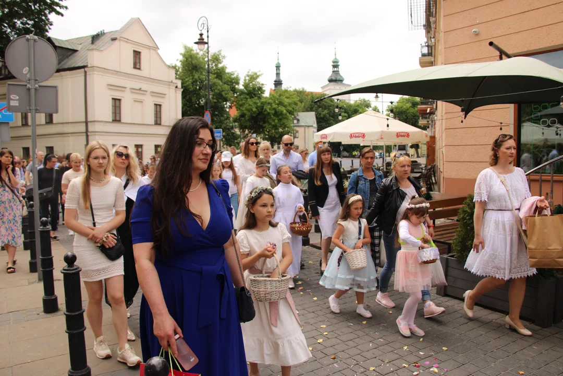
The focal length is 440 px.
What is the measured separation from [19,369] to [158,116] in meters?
41.4

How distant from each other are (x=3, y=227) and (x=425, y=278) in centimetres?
714

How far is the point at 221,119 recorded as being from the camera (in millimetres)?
51344

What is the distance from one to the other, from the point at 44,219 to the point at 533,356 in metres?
5.87

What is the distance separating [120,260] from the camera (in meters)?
4.33

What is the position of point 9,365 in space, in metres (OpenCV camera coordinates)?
(-2.63, 1.71, 4.26)

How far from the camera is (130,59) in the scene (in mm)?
40125

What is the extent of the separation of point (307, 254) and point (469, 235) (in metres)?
3.88

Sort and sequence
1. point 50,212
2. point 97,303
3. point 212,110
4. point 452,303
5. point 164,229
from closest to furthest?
point 164,229
point 97,303
point 452,303
point 50,212
point 212,110

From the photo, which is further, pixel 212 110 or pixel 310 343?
pixel 212 110

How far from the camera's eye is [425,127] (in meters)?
72.1

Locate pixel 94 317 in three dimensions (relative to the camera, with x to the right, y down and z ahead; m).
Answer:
(-1.82, 1.25, 4.28)

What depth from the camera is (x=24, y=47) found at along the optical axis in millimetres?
6398

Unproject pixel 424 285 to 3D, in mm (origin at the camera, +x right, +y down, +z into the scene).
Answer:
(1572, 1074, 4840)

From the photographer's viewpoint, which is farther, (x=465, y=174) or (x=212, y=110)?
(x=212, y=110)

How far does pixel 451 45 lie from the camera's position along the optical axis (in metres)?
12.2

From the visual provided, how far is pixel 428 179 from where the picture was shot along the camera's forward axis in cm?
2114

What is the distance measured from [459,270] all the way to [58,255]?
7855 mm

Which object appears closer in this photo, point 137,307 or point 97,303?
point 97,303

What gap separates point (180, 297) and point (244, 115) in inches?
2135

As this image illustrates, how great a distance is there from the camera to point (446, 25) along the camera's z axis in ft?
40.4

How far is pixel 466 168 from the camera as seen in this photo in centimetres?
1217

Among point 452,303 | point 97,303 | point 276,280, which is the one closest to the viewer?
point 276,280
